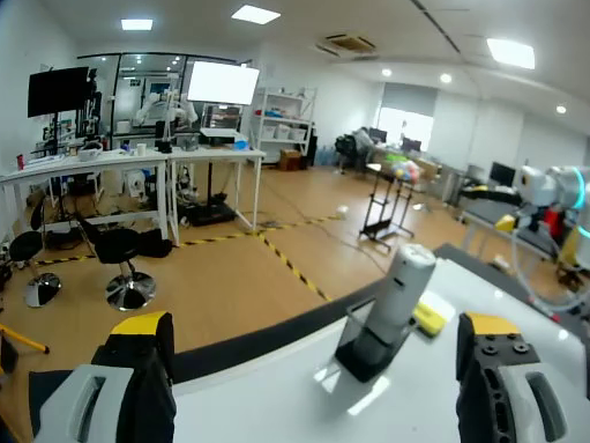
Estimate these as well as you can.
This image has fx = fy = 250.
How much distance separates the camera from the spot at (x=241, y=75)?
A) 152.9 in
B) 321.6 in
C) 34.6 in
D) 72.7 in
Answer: D
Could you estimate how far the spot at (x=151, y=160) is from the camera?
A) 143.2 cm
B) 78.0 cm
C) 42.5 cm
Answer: A
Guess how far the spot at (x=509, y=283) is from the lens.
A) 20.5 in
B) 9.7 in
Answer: A
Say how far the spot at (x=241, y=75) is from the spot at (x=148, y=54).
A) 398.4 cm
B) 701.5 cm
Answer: A
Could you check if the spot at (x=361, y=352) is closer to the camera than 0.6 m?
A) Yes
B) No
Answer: A
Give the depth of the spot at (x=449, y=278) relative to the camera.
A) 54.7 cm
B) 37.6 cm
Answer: A
